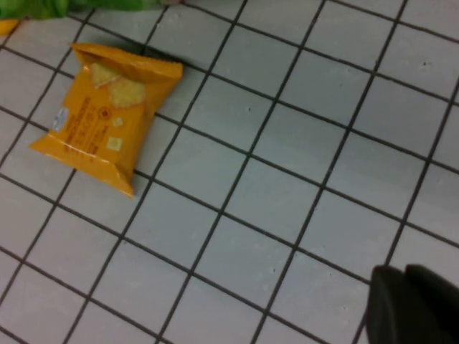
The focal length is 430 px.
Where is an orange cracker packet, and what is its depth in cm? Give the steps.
Position in the image: (120, 87)
Edge pixels: (81, 170), (129, 53)
Size in pixels = sqrt((129 - 81)^2 + (170 - 53)^2) = 126 px
Actual size ≈ 7.6 cm
Distance = focal length * actual size / size in pixels = 430 * 7.6 / 126 = 25.9 cm
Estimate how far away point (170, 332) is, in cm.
24.1
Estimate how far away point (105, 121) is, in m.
0.250
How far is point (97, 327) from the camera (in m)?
0.247
